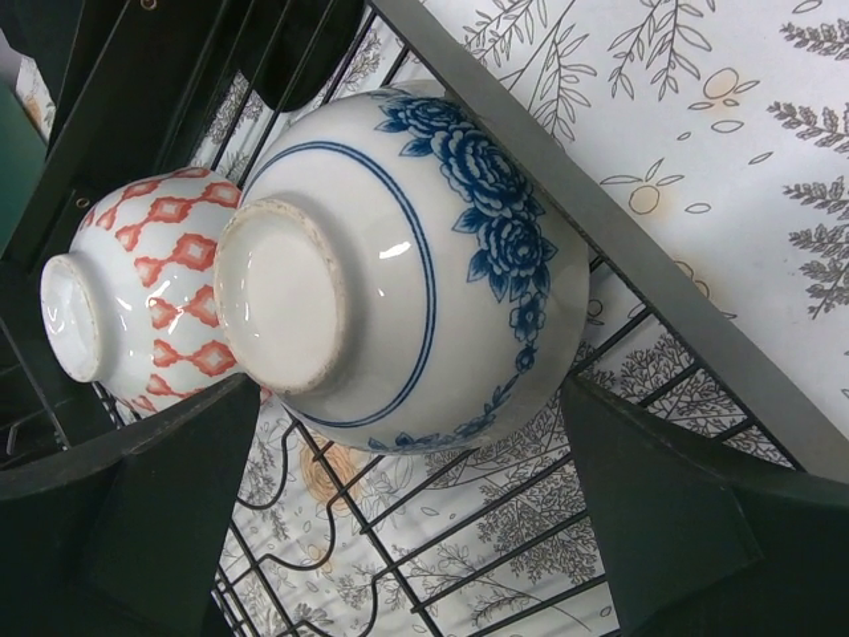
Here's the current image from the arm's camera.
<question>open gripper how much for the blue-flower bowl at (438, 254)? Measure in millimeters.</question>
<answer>about 98 millimeters</answer>
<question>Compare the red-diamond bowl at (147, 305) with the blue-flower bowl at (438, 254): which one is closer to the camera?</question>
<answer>the blue-flower bowl</answer>
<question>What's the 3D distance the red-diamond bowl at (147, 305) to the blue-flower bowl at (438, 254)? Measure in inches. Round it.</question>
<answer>about 5 inches</answer>
